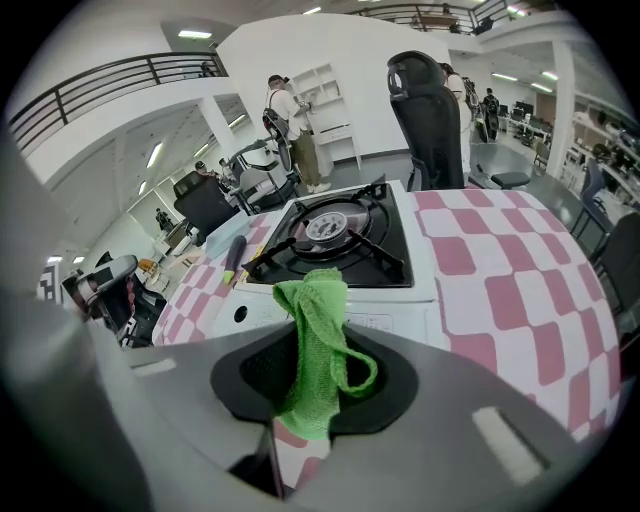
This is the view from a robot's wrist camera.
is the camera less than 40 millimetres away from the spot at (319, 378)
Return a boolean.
false
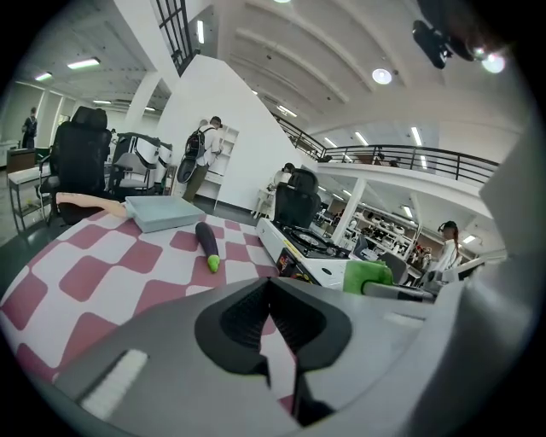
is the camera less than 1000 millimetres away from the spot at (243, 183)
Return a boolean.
false
